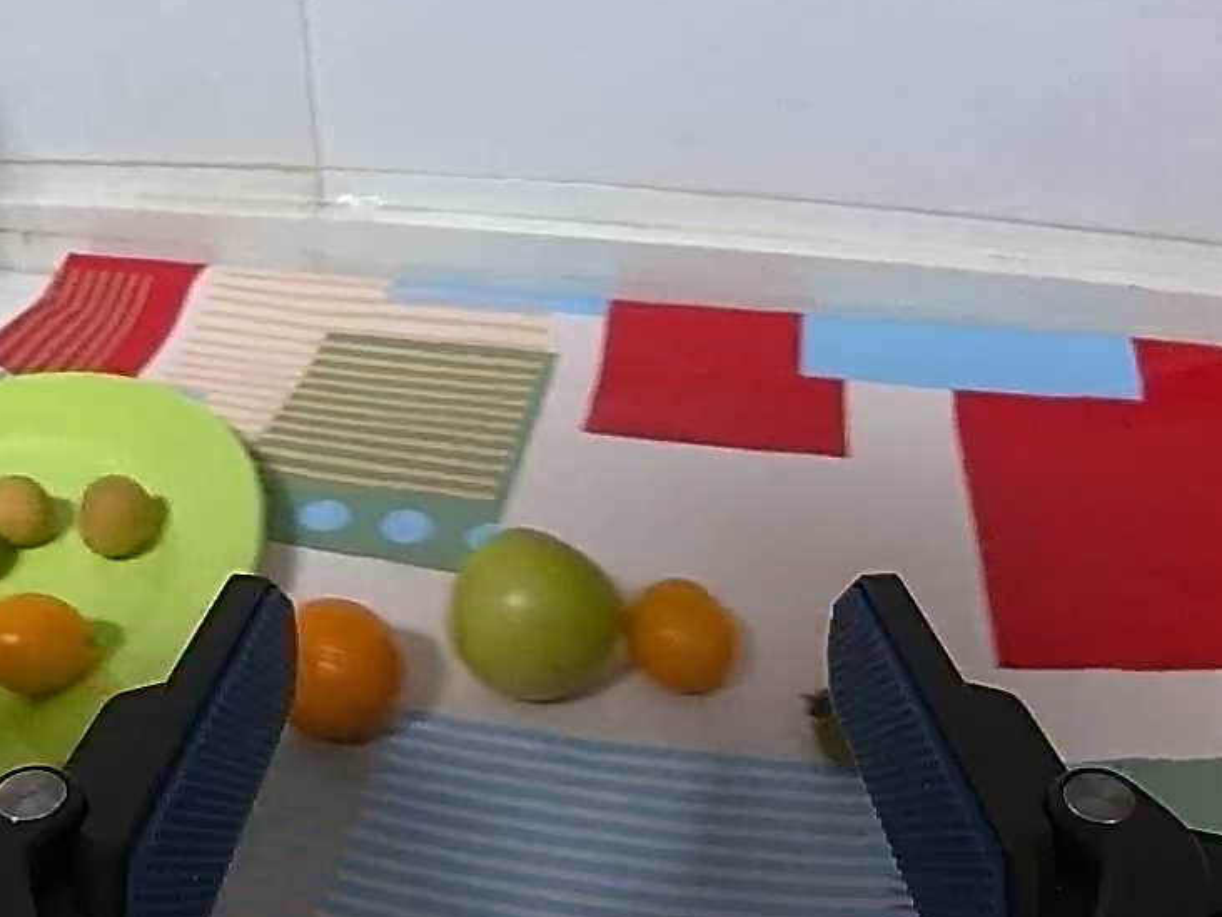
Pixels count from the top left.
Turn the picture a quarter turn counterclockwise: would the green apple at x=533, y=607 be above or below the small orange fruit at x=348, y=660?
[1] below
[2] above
2
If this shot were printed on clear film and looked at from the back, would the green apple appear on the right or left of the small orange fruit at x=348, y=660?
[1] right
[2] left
2
